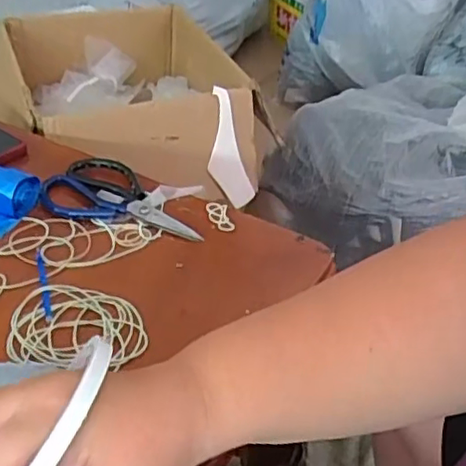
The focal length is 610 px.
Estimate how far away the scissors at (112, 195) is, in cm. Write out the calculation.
Edges: (43, 206), (200, 235)
Real size parallel to the image plane: about 17.5 cm
Size in the image = sqrt((200 - 43)^2 + (235 - 206)^2) = 160 px
Depth = focal length * real size / size in the image = 610 * 17.5 / 160 = 66.7 cm
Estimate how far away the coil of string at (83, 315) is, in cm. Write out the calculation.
Edges: (9, 321), (148, 335)
Real size parallel to the image plane: about 11.8 cm
Size in the image = sqrt((148 - 9)^2 + (335 - 321)^2) = 140 px
Depth = focal length * real size / size in the image = 610 * 11.8 / 140 = 51.4 cm
